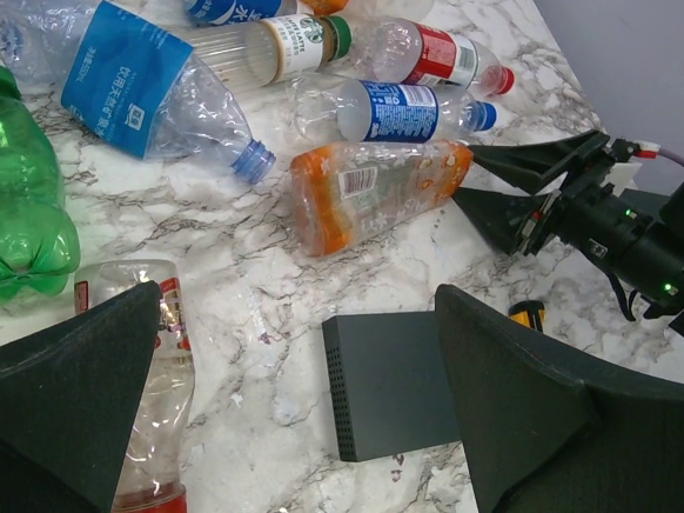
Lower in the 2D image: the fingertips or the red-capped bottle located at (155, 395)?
the red-capped bottle located at (155, 395)
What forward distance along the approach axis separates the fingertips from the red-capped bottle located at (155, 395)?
1.4 cm
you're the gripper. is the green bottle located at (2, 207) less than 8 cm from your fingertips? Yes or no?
no
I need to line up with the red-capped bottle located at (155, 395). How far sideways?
8.3 cm to the left
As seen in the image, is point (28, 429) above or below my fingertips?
below
